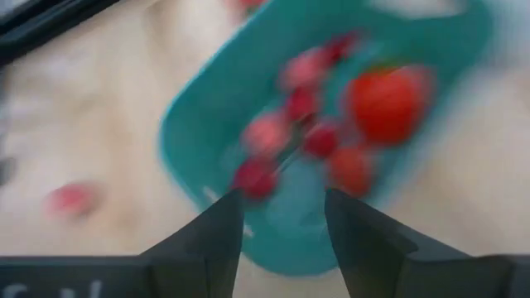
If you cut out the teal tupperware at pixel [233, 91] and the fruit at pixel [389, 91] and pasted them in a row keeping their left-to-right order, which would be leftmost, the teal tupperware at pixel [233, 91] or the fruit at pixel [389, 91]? The teal tupperware.
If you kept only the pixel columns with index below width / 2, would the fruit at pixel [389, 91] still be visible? No.
